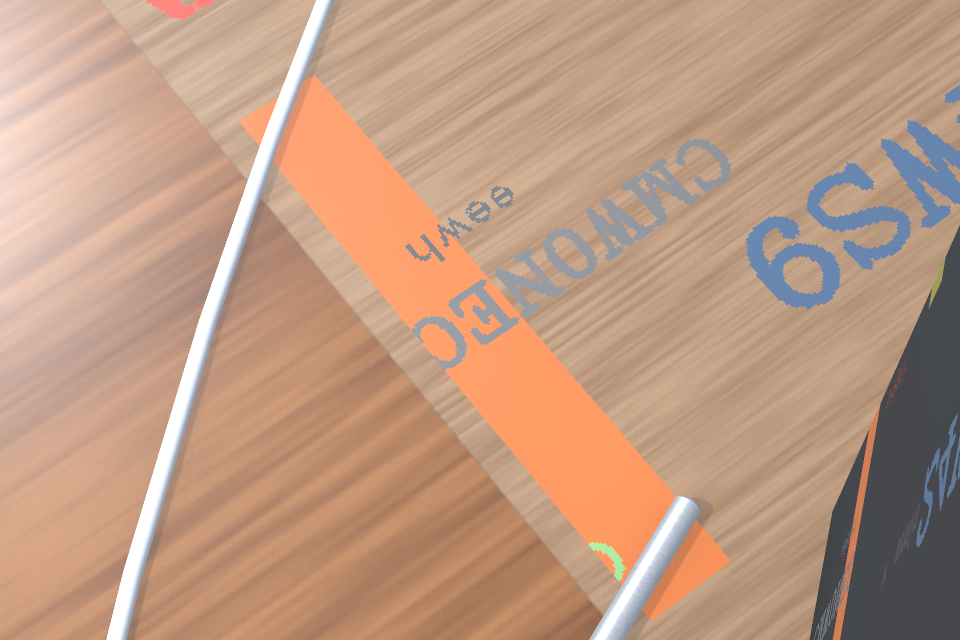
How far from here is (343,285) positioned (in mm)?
387

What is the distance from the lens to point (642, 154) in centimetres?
40.0

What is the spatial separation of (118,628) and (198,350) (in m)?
0.06

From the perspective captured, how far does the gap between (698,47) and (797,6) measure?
25mm

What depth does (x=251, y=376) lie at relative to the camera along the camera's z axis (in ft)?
1.24

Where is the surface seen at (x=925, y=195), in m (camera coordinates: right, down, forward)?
(0.092, -0.026, 0.395)

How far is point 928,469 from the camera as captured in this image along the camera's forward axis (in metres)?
0.24

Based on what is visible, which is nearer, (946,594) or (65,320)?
(946,594)

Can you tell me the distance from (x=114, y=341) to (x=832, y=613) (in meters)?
0.15

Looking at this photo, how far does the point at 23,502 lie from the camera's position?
0.36 m

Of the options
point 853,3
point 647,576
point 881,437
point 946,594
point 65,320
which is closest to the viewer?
point 946,594

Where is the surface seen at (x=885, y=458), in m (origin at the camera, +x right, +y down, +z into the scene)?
(0.062, 0.021, 0.292)

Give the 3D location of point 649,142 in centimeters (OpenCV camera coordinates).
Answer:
(3.6, -3.7, 40.2)

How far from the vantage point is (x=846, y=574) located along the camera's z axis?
0.31 metres

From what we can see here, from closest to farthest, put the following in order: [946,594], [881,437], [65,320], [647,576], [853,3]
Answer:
[946,594] < [881,437] < [647,576] < [65,320] < [853,3]

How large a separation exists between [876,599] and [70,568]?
0.16 m

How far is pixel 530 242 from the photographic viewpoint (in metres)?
0.39

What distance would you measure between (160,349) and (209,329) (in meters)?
0.01

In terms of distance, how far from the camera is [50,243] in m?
0.39

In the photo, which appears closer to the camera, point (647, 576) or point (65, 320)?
point (647, 576)

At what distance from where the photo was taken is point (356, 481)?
0.37 m

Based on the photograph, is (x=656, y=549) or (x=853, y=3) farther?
(x=853, y=3)

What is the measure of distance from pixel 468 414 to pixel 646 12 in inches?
4.07
